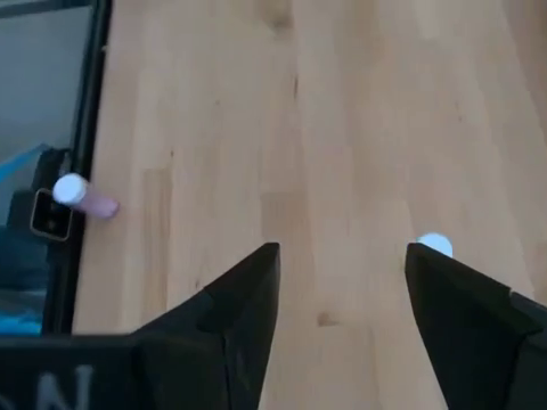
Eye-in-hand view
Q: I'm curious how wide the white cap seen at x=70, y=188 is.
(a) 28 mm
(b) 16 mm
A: a
